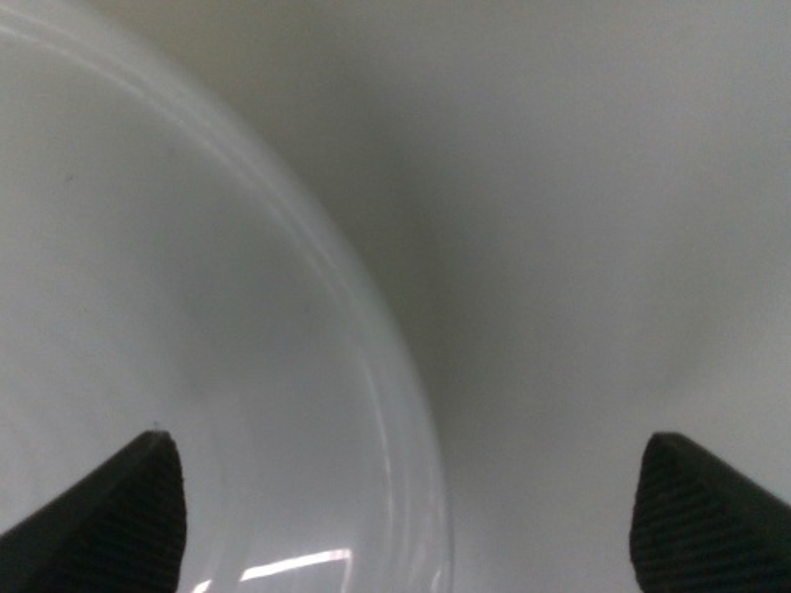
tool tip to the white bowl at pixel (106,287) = 6.1 cm
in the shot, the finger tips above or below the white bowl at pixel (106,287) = below
